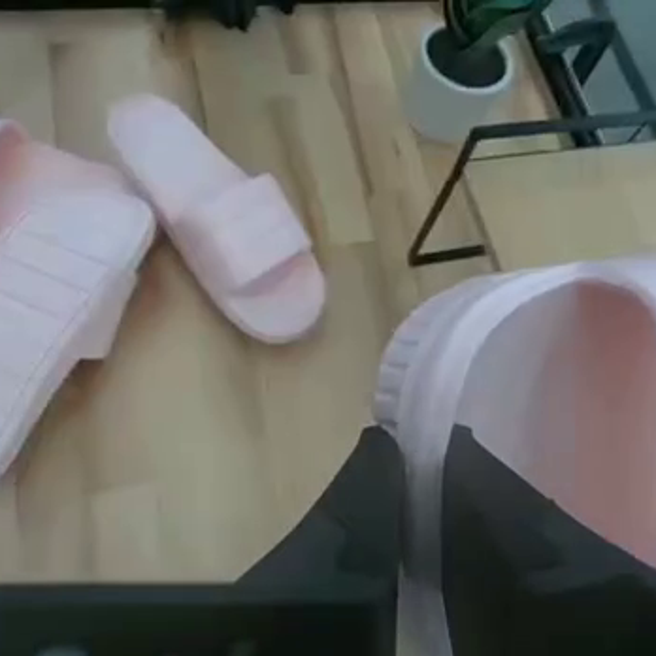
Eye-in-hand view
Is the horizontal gap from the sole-up slide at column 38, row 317 to the right edge bigger than half the image width?

Yes.

If you covered the half of the photo that does show the sole-up slide, which half would stay visible, right or left?

Right.

